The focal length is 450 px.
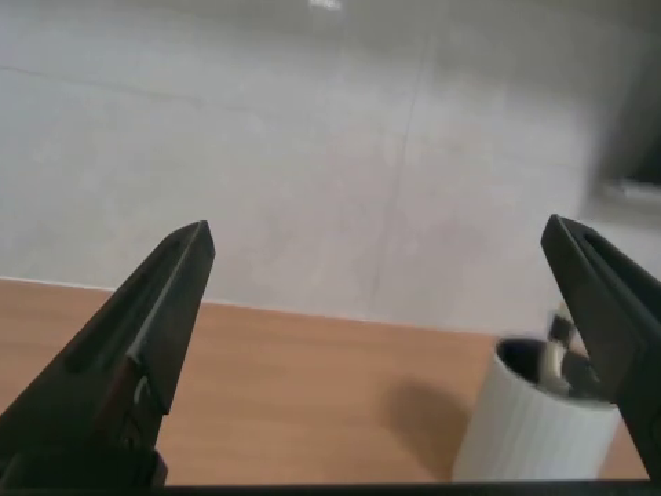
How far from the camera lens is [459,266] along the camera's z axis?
0.97 meters

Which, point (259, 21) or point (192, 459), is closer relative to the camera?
point (192, 459)

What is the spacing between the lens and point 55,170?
828mm

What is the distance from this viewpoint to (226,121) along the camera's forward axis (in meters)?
0.82

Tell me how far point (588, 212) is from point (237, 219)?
0.75m

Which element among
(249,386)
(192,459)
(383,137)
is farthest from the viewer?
(383,137)

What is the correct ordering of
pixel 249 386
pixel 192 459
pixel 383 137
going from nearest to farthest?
pixel 192 459
pixel 249 386
pixel 383 137

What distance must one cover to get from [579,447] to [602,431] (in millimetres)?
28

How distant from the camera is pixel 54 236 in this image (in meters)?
0.87

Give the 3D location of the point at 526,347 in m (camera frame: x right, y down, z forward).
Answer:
(0.242, 0.123, 0.537)

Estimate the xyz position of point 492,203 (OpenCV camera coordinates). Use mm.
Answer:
(340, -95, 923)

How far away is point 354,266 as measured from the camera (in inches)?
37.27

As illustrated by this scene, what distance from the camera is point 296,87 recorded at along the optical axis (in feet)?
2.67

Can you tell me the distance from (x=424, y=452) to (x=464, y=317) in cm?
45.7

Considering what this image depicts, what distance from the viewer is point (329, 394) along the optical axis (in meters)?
0.71

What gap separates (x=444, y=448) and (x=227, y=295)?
0.53 metres

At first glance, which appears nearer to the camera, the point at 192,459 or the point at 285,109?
the point at 192,459

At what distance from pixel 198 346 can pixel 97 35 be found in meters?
0.55

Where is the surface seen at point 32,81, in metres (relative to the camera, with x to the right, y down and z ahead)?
(-0.511, -0.285, 0.776)

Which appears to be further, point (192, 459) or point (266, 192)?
point (266, 192)

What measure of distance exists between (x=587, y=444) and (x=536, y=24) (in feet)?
2.40

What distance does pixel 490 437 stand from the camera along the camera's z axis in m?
0.48

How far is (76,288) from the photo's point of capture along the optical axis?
0.90 m
